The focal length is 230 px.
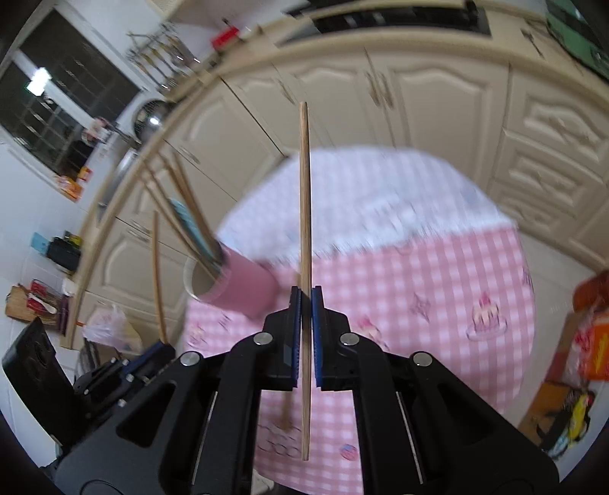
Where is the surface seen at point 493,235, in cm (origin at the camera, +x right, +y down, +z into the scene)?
(24.3, 0.1, 23.5)

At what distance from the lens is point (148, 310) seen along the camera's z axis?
1.095 m

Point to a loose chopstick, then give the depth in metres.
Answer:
[286,409], 0.255 metres

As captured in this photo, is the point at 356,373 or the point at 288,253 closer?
the point at 356,373

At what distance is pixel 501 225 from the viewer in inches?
9.13

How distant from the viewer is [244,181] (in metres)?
1.355

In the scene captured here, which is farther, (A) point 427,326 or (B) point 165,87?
(B) point 165,87

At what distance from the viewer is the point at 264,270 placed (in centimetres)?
34.5

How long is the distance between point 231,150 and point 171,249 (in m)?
0.638

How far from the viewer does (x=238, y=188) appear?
1.338 meters

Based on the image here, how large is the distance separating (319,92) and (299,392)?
918 millimetres

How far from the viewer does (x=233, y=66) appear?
836 millimetres

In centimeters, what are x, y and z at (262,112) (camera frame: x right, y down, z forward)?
(-23.5, -65.2, 112.6)

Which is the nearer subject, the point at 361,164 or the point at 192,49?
the point at 361,164

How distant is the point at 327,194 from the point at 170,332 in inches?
57.23

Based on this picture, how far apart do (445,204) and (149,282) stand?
1345 mm

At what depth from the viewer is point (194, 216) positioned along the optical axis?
0.865 feet

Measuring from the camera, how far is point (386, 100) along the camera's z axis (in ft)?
2.125
